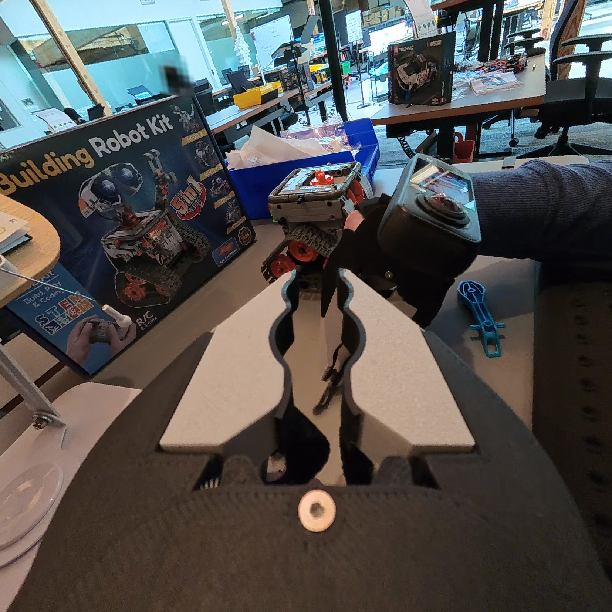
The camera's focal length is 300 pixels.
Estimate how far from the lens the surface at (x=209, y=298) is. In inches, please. 17.1
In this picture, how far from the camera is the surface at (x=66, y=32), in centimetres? 499.8
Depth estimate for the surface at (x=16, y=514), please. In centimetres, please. 24.9
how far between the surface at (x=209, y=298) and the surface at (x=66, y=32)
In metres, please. 7.359
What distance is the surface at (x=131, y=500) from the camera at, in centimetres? 5.6
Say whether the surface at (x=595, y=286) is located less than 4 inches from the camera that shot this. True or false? False
